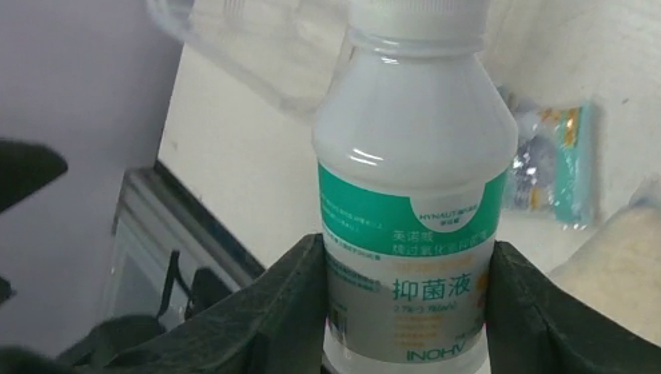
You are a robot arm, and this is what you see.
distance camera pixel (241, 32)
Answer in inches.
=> 18.6 inches.
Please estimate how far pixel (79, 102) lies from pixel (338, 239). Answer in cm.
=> 59.4 centimetres.
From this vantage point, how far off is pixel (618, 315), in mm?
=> 276 millimetres.
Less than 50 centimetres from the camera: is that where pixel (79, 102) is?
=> No.
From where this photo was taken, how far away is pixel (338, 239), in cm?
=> 12.8 centimetres.
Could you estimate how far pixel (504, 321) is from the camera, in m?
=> 0.113 metres.
